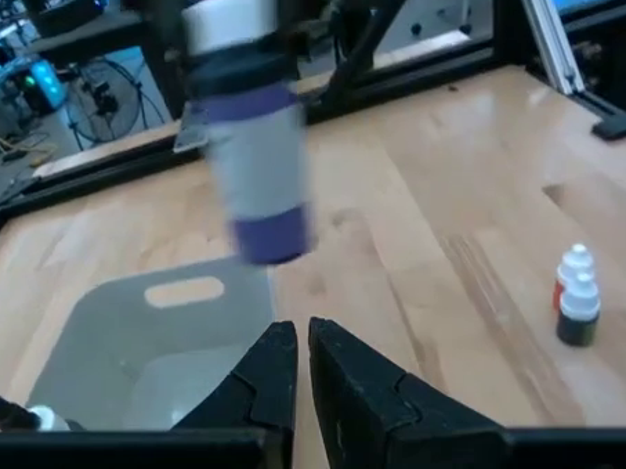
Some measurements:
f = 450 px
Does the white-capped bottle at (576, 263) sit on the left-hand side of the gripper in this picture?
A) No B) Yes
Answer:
A)
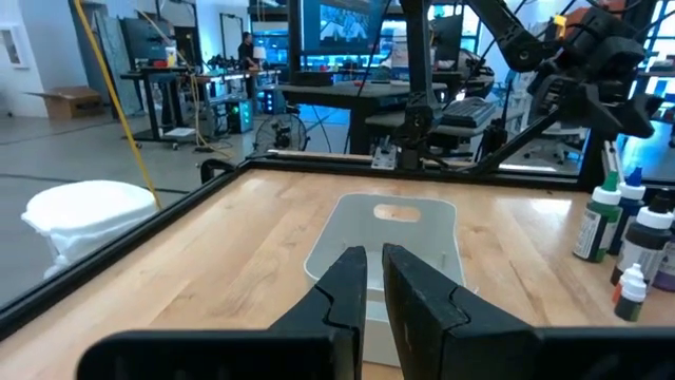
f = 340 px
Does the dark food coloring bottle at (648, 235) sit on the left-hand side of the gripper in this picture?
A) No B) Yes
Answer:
A)
